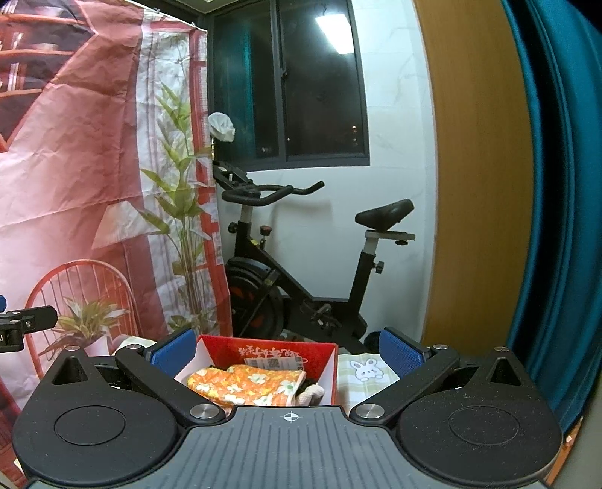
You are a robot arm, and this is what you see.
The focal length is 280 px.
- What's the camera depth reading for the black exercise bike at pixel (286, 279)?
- about 1.31 metres
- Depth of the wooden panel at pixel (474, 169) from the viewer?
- about 0.60 metres
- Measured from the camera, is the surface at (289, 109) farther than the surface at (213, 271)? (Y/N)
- Y
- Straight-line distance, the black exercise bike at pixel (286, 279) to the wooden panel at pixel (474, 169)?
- about 0.93 metres
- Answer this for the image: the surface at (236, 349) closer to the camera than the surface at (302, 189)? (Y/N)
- Y
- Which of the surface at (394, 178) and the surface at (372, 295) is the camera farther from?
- the surface at (372, 295)
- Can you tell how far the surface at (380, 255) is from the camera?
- about 1.38 metres
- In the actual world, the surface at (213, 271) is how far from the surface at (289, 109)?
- about 1.02 metres
